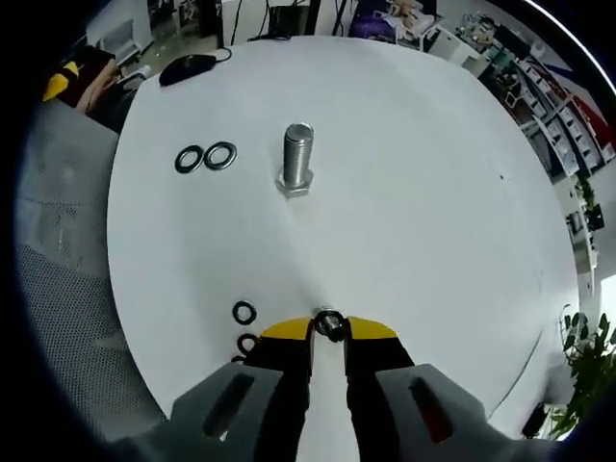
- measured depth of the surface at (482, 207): 21.9 centimetres
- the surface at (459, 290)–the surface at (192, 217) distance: 27.5 centimetres
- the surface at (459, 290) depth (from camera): 17.4 centimetres
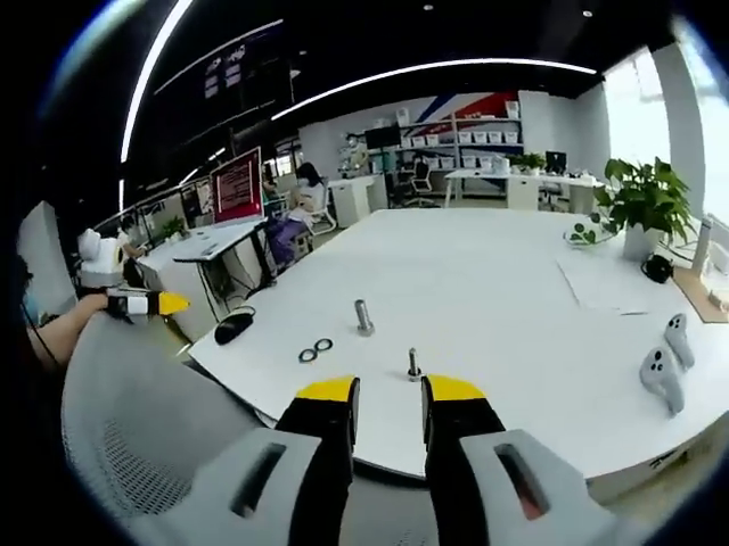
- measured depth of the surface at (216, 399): 28.8 centimetres
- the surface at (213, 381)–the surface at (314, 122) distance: 640.9 centimetres
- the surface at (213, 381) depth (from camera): 35.3 centimetres
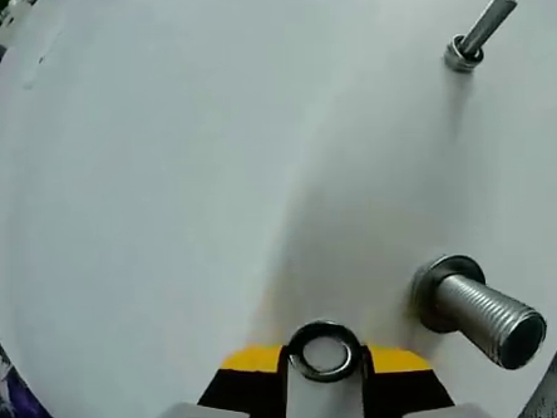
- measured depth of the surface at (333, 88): 12.1 centimetres
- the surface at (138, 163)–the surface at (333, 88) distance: 11.7 centimetres
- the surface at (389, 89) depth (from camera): 11.6 centimetres
